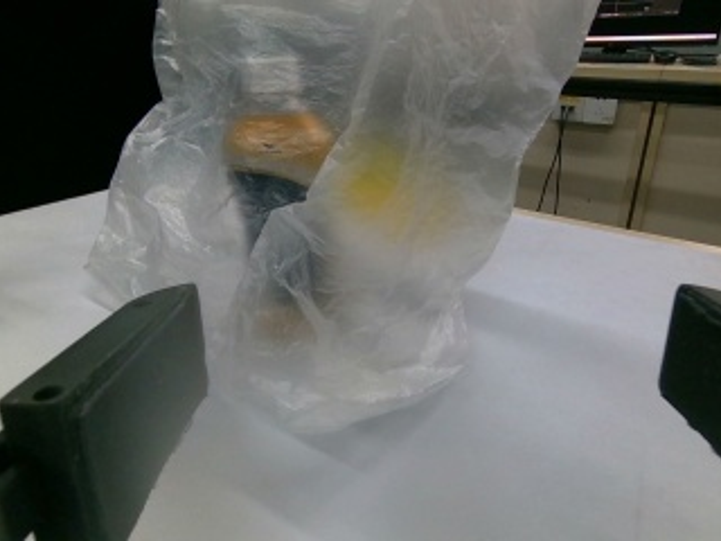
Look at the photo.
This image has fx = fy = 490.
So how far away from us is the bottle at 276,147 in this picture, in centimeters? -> 25.4 cm
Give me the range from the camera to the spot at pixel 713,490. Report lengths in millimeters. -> 199 mm
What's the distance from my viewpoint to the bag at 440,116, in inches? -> 8.2 in
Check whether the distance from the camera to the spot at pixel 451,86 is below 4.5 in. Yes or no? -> no
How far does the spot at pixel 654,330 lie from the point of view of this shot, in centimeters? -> 30.6 cm
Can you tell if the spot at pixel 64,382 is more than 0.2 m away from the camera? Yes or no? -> no
